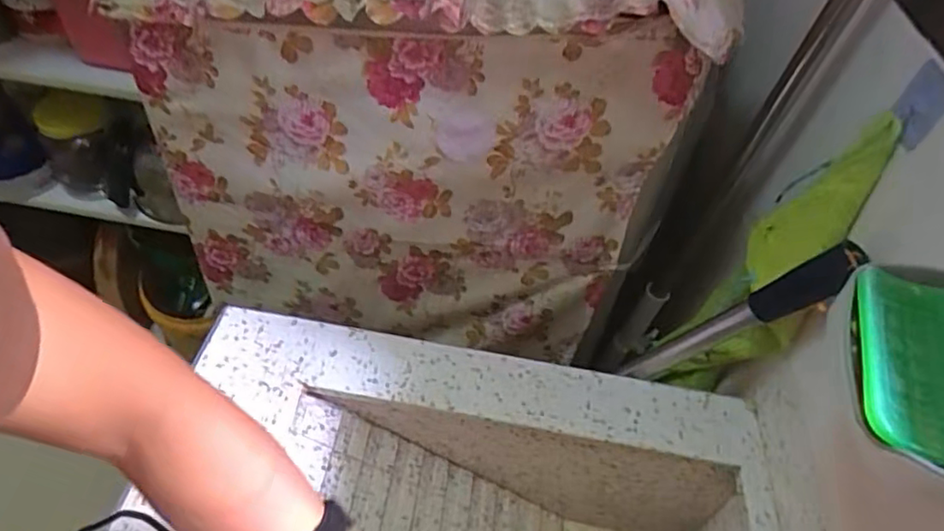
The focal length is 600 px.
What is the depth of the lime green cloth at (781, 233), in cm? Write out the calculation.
Opposite edges: (898, 116), (687, 388)
Physical span ~ 35.1 cm
Span in the image = sqrt((898 - 687)**2 + (388 - 116)**2) = 344 px
Distance = focal length * physical span / span in the image = 600 * 35.1 / 344 = 61.2 cm
